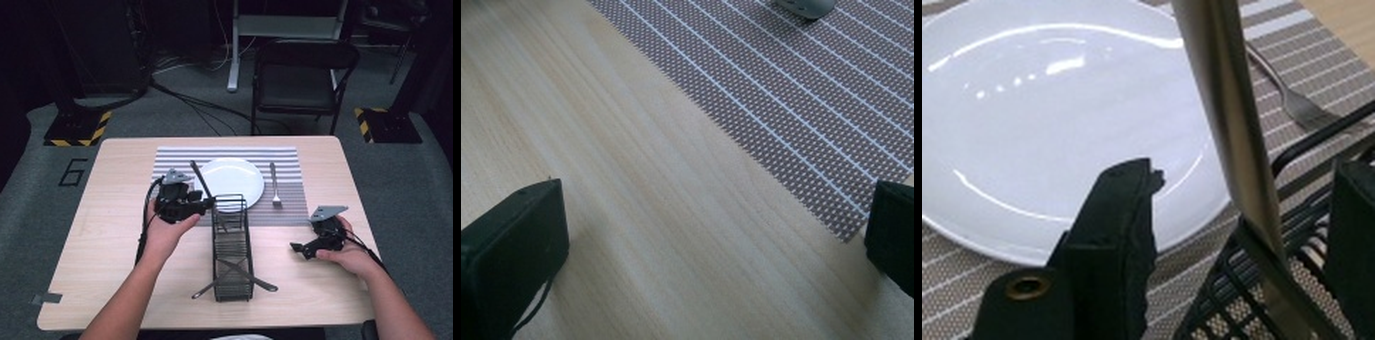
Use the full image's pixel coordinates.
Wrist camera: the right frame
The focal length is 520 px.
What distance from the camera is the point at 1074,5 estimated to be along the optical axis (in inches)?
13.45

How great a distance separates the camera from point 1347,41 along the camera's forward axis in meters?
0.383

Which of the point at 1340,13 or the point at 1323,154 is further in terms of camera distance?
the point at 1340,13

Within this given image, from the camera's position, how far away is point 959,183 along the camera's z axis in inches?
10.35

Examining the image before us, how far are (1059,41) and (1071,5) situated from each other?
28 millimetres

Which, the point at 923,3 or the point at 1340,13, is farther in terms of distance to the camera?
the point at 1340,13

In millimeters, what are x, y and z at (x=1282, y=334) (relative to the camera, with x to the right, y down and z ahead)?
(36, 44, 136)

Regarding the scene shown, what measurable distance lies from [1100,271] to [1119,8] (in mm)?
295

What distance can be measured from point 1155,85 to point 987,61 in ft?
0.325

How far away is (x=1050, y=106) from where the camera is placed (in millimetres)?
302

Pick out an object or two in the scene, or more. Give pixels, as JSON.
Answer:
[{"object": "knife", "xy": [1213, 70]}]

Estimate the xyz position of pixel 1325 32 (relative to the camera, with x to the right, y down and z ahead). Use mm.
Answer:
(136, -105, 386)

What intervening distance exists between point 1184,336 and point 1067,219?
0.285 ft

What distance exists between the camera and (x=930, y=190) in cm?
25.3

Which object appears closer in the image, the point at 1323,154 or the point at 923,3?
the point at 1323,154

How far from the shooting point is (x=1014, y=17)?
33.2 cm

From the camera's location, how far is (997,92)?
0.304m

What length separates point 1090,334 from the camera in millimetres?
77
